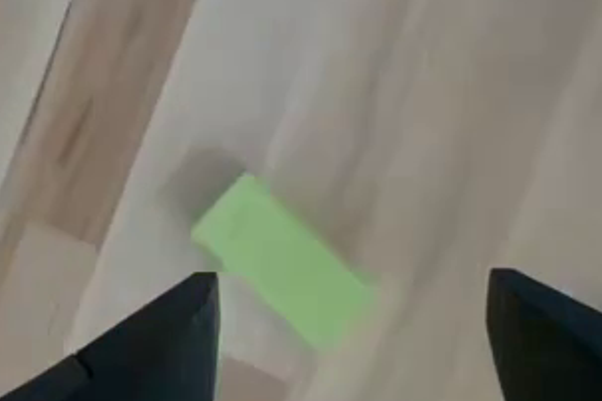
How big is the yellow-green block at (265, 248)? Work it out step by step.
Real span ≈ 6.3 cm
Endpoints: (215, 201), (349, 328)
Apparent span = √((349 - 215)² + (328 - 201)²) = 185 px
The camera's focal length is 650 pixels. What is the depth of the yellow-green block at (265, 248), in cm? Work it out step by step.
Depth = focal length × real span / apparent span = 650 × 6.3 / 185 = 22.1 cm
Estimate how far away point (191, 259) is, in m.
0.237
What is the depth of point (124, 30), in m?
0.237
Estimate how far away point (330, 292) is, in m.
0.219
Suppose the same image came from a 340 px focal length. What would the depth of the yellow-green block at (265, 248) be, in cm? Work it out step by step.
Depth = focal length × real span / apparent span = 340 × 6.3 / 185 = 11.6 cm
